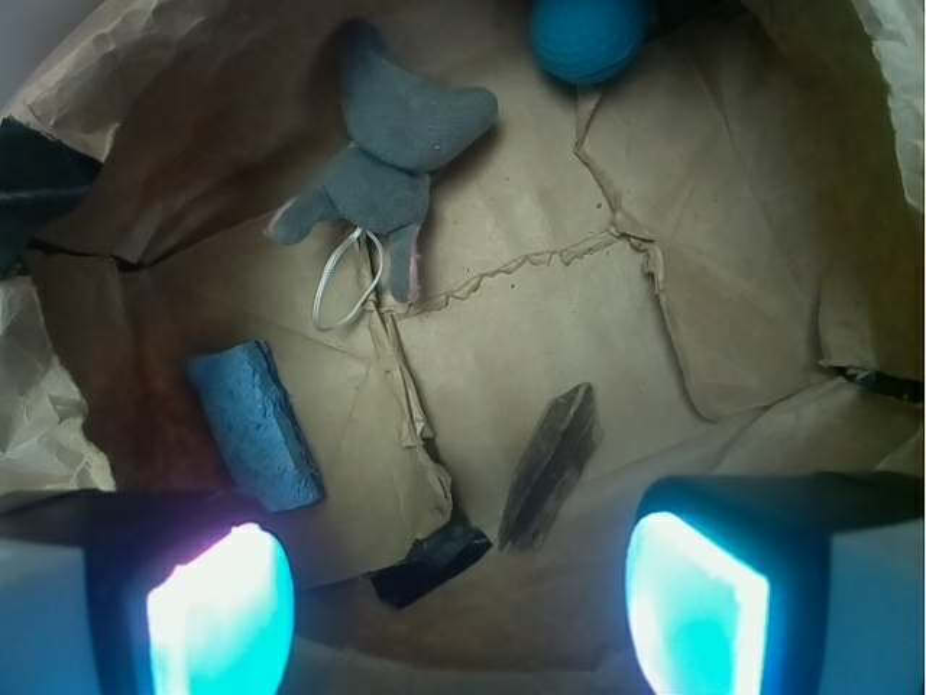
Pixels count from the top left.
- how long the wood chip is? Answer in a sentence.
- The estimate for the length of the wood chip is 7.4 cm.
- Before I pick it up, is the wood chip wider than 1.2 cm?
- yes
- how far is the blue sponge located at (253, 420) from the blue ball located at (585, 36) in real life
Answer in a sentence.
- The straight-line distance between the blue ball and the blue sponge is 17.9 cm.
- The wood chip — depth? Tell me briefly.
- The camera depth at the wood chip is 19.0 cm.
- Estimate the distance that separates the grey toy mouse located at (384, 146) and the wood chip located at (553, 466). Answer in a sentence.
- In the real scene, the grey toy mouse and the wood chip are separated by 13.5 cm, point to point.
